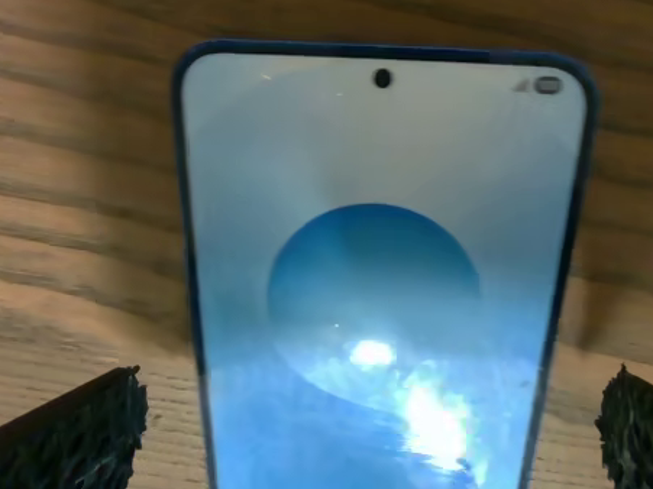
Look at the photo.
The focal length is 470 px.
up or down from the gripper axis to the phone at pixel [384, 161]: up
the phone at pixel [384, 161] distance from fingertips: 4.8 cm
